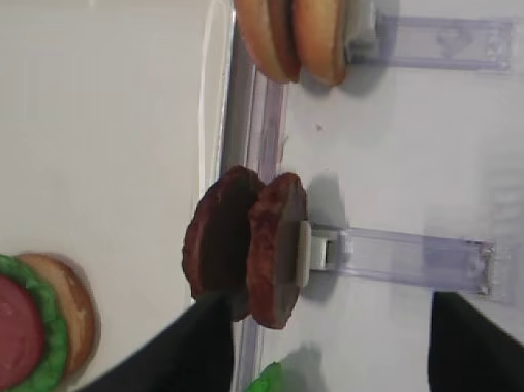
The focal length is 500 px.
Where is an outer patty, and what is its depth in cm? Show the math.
Location: (20, 320)
Edge pixels: (21, 287), (21, 381)
Size in the image = 381 - 287 = 94 px
True size ≈ 6.3 cm
Depth = focal length * true size / size in the image = 500 * 6.3 / 94 = 33.5 cm
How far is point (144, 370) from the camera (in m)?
0.082
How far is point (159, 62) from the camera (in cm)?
36.1
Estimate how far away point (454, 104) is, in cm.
33.3
